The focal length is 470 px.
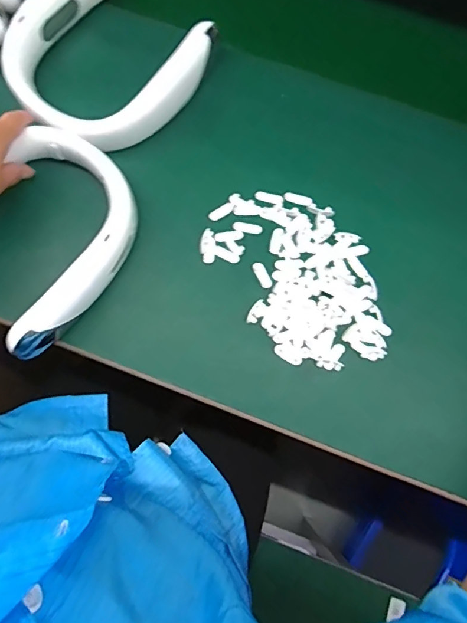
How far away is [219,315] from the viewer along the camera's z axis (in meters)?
0.471

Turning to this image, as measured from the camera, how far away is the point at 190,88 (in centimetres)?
49.5

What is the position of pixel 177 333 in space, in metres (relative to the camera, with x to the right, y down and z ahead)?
(-0.057, 0.022, 0.471)

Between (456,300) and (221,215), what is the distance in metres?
0.261

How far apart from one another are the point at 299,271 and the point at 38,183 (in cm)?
29.3

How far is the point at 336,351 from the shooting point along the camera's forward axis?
464mm

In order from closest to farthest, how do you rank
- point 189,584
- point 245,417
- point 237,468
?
point 189,584 < point 245,417 < point 237,468

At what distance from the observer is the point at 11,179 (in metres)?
0.448

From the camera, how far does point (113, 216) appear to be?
0.441m

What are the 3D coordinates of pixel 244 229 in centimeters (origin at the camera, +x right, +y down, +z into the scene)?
(1.1, -8.7, 49.0)

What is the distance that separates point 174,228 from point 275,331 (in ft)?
0.492

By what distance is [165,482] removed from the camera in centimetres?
50.3

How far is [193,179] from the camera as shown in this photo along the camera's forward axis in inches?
19.61

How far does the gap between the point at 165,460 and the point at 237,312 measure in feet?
0.609

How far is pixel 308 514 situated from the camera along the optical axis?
1215 millimetres

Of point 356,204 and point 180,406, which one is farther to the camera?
point 180,406

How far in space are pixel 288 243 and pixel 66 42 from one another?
36.6 centimetres

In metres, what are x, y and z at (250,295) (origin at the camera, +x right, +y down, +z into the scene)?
(0.017, -0.017, 0.471)

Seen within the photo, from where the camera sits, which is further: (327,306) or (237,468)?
(237,468)

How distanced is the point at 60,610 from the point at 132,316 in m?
0.269

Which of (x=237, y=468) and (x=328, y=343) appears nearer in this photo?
(x=328, y=343)

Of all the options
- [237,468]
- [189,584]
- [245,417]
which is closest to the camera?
[189,584]

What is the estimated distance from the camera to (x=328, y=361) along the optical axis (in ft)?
1.508
